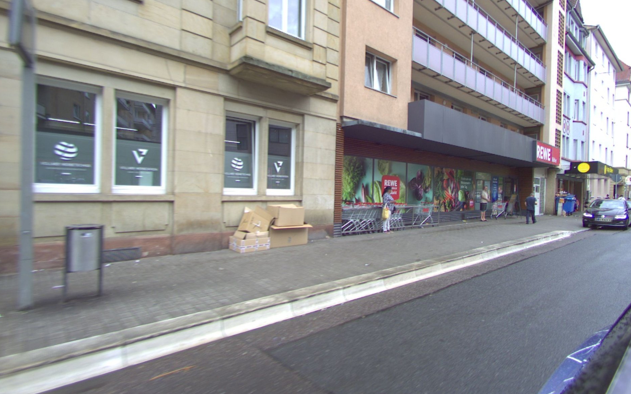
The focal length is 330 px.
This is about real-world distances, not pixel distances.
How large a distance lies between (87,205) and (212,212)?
2306mm

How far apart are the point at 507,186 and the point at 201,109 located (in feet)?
74.1

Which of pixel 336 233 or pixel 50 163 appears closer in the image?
pixel 50 163

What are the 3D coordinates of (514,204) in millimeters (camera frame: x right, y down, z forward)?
(11947, 413, 20320)

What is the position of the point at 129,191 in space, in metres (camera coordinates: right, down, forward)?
(-3.61, -0.10, 6.42)

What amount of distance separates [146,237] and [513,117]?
875 inches

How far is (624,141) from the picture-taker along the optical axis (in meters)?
48.0

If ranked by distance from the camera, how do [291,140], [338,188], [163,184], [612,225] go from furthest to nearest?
[612,225]
[338,188]
[291,140]
[163,184]

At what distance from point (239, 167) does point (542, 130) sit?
2299cm

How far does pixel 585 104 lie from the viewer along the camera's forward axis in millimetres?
27979

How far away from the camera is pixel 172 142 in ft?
22.1

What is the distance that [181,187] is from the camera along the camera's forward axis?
22.4 feet

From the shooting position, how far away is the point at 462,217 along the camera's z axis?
17.2 m

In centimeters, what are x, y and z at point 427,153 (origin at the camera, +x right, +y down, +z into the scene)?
(497, -185, 1487)

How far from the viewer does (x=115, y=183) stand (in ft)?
20.8

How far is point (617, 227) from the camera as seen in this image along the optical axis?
1676cm

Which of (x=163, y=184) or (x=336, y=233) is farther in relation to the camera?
(x=336, y=233)

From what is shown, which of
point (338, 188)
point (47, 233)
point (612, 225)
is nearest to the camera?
point (47, 233)

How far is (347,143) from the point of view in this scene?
1155 cm

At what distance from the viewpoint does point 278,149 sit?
37.5ft

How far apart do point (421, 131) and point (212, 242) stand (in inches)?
309

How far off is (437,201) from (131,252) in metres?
13.1

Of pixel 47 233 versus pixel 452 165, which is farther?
pixel 452 165
